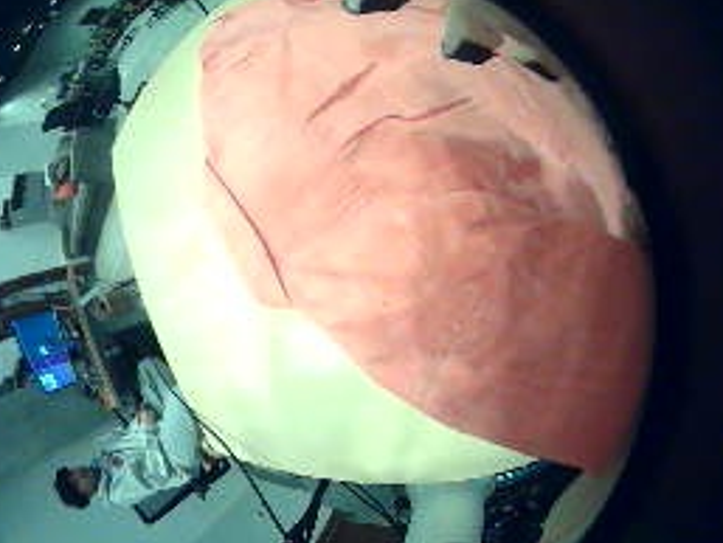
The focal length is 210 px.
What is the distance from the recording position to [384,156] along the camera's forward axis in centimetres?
14.5

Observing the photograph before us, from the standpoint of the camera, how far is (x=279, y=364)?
0.646 feet

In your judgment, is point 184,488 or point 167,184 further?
point 184,488

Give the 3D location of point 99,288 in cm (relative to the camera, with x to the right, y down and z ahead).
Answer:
(-111.9, 0.6, 44.5)

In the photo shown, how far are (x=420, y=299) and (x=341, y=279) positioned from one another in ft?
0.196

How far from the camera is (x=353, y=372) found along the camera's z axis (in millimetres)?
182

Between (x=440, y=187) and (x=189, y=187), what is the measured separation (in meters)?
0.265

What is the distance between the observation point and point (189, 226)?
8.01 inches

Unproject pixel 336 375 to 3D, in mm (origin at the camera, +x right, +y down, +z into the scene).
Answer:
(-19, 98, 186)

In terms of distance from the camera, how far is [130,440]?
347 millimetres

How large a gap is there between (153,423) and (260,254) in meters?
1.164

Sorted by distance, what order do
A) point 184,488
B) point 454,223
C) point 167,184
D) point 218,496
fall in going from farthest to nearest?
point 218,496 > point 184,488 > point 167,184 > point 454,223

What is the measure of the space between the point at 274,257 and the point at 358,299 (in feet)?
0.262

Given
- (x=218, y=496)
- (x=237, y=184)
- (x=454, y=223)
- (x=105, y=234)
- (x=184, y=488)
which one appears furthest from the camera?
(x=105, y=234)

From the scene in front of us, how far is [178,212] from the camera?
0.206 meters

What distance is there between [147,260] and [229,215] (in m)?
0.233

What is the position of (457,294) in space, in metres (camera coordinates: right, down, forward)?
(0.068, 0.013, 0.152)

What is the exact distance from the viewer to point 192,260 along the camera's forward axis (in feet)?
0.684

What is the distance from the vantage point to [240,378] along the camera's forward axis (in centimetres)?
21.3

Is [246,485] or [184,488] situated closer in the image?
[184,488]

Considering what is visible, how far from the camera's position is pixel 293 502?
0.931m

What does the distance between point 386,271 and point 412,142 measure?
0.092 meters

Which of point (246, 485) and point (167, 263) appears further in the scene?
point (246, 485)
